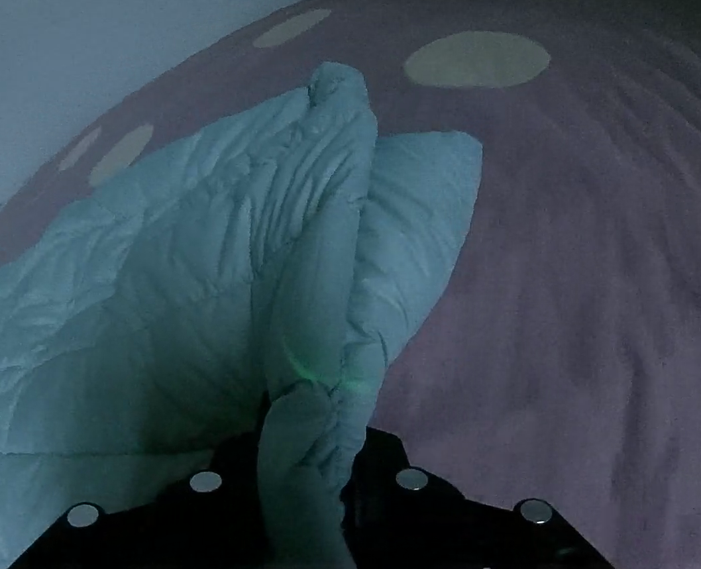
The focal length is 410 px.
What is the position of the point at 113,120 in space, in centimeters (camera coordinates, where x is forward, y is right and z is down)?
(50.4, -35.3, -25.7)

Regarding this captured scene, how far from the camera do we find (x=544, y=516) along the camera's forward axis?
63 millimetres

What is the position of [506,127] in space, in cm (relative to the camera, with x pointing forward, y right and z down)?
(19.3, 8.4, -8.3)

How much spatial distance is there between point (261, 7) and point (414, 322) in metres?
0.588

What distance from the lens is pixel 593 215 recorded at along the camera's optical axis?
0.477 feet

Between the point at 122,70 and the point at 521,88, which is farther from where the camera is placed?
the point at 122,70

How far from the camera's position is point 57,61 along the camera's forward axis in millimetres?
501

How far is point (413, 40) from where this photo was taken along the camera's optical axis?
0.292m

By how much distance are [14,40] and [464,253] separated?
0.834m

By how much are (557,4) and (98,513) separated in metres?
0.442

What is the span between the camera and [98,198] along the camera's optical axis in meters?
0.221

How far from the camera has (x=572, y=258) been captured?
0.457ft

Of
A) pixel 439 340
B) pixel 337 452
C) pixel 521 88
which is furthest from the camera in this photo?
pixel 521 88

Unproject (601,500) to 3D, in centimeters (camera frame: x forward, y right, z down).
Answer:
(9.0, 7.7, 6.2)

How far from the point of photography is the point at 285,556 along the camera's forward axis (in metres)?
0.069

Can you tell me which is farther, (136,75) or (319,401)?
(136,75)

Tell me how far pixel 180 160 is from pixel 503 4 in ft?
1.046

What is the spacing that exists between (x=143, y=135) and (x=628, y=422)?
1.575 feet

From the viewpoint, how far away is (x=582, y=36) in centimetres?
22.5

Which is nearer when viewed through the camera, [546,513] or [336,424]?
[546,513]

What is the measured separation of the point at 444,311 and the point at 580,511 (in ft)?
0.282

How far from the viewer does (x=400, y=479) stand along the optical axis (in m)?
0.078

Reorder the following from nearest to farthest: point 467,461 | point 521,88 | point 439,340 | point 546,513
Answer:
point 546,513 < point 467,461 < point 439,340 < point 521,88
